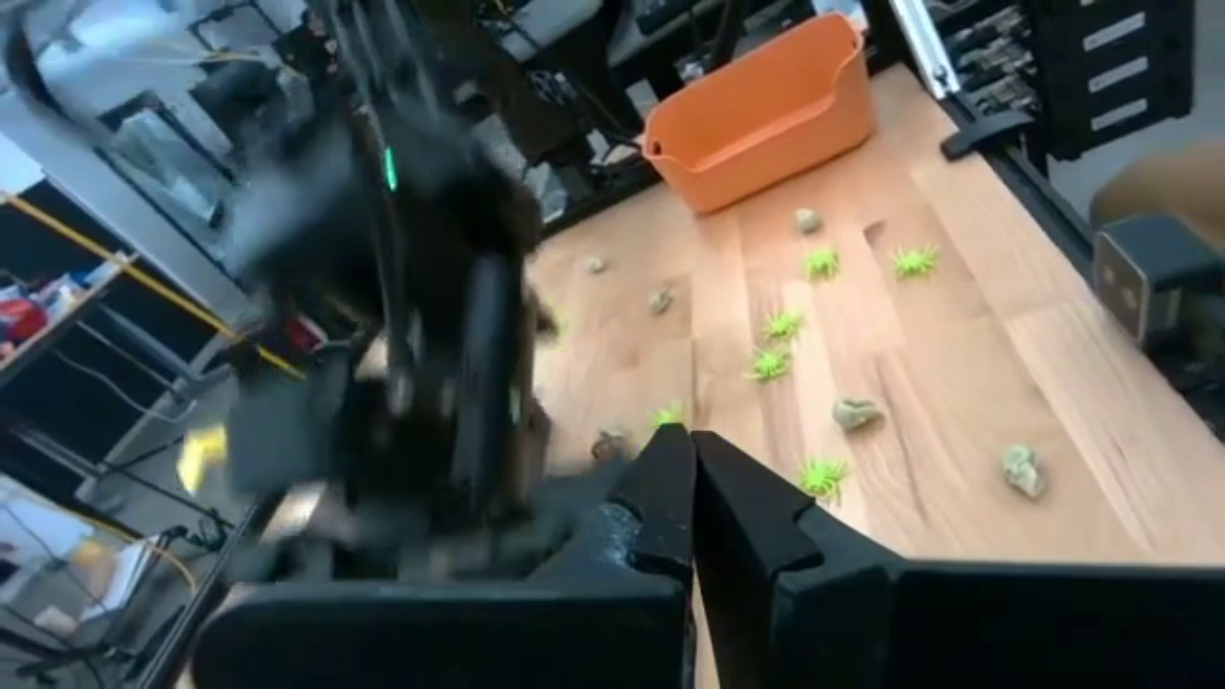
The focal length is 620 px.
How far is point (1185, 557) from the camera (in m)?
0.225
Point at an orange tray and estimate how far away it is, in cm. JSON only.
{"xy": [747, 121], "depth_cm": 64.8}
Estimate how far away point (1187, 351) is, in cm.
26.8
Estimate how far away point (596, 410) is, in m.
0.480
